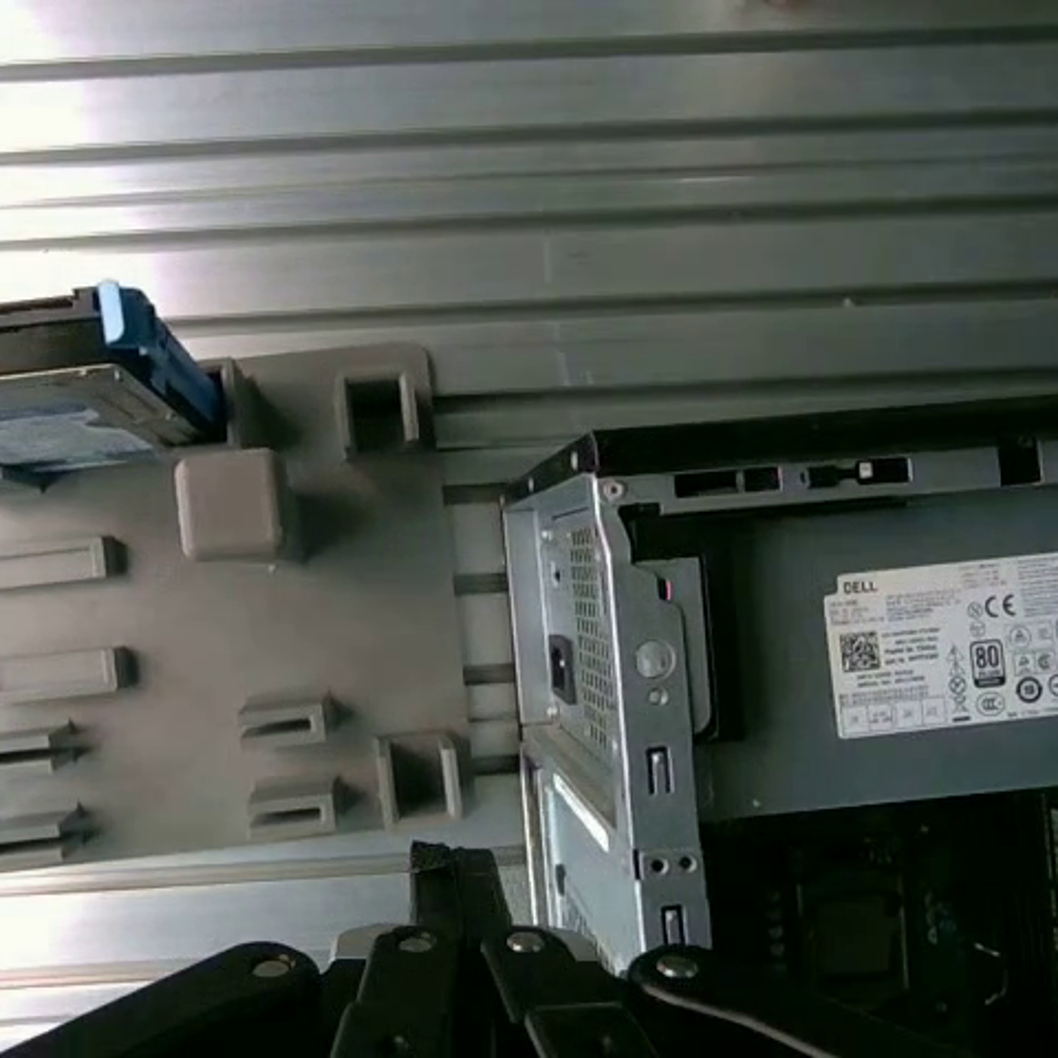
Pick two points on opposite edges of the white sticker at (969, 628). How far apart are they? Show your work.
True span ≈ 4.2 cm
Endpoints: (962, 562), (979, 722)
Apparent span = √((979 − 962)² + (722 − 562)²) = 161 px
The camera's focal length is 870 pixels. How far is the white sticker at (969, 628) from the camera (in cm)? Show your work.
Distance = focal length × true span / apparent span = 870 × 4.2 / 161 = 22.7 cm
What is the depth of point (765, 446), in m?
0.22
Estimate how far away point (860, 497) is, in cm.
21.7
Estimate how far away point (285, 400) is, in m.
0.38
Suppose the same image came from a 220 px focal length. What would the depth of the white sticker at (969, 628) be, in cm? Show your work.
Distance = focal length × true span / apparent span = 220 × 4.2 / 161 = 5.7 cm
